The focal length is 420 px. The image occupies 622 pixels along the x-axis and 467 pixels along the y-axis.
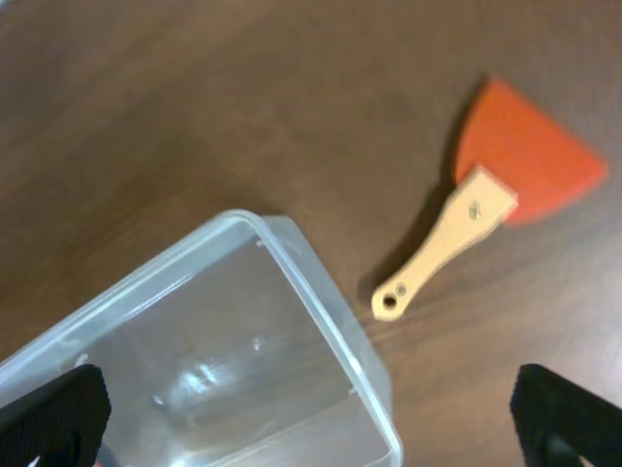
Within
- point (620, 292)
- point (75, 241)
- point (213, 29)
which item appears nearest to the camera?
point (620, 292)

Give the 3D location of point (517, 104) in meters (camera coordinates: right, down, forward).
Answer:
(0.143, -0.089, 0.291)

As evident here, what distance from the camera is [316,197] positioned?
0.336 m

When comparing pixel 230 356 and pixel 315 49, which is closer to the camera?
pixel 315 49

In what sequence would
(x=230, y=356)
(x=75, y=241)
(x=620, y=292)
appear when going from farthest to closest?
(x=75, y=241), (x=230, y=356), (x=620, y=292)

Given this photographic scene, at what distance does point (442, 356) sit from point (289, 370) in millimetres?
127

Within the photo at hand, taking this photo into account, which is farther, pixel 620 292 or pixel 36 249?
pixel 36 249

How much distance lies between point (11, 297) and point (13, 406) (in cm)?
43.9

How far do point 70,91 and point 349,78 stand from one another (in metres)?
0.256

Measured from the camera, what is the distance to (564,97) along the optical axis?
0.287 m

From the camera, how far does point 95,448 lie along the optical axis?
0.300ft

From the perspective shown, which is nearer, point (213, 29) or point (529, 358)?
point (529, 358)

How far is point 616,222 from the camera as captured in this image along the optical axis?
0.289 m

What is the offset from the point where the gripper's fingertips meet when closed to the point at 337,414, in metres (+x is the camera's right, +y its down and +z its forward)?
(0.024, 0.118, 0.261)

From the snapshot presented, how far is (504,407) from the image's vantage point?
0.323 m

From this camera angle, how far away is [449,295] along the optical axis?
32.1 cm

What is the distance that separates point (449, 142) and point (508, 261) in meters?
0.097

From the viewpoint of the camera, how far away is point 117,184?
37.8 cm

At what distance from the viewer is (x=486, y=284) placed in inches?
12.37

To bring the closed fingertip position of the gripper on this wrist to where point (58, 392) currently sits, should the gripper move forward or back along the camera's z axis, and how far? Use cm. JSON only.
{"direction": "back", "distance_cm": 1.7}

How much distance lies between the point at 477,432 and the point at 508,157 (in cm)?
21.2

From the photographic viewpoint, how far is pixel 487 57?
0.295 meters

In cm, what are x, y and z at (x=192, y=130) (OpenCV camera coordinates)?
(-10.1, -8.7, 35.4)

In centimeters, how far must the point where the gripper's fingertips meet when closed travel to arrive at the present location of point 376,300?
23.6

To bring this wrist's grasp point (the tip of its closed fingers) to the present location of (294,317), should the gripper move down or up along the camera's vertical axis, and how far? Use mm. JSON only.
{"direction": "down", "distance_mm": 35}

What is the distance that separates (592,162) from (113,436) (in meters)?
0.480

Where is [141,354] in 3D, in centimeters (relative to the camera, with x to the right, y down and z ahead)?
(-16.0, 11.4, 39.3)
